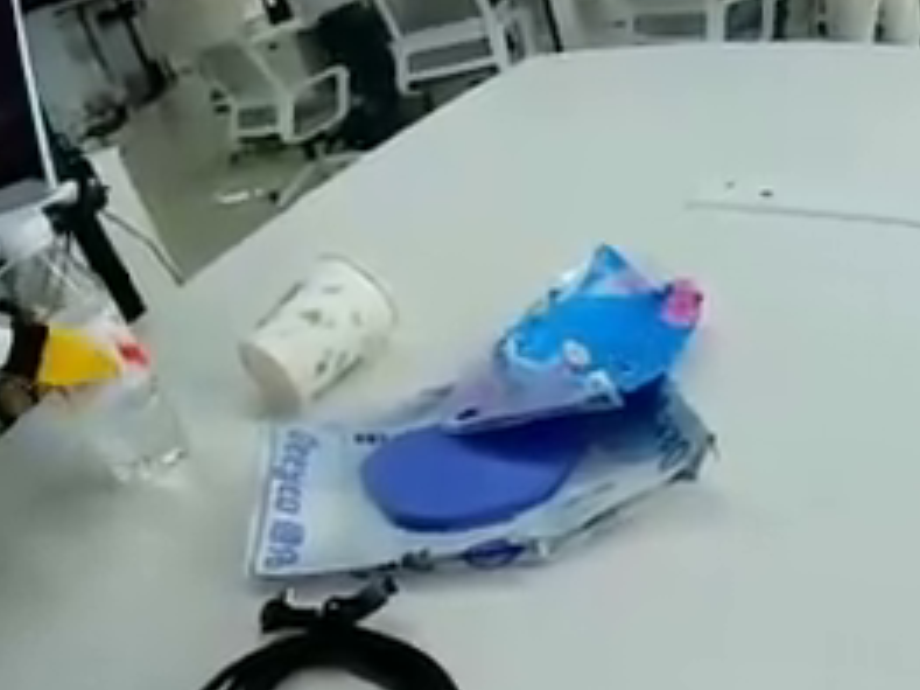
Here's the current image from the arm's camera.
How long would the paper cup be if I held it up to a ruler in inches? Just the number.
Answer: 3.7
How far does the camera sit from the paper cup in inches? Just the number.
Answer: 16.6
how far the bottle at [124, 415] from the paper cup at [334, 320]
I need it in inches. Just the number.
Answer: 5.2
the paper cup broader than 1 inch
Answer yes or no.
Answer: yes
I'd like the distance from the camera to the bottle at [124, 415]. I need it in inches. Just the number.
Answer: 15.6
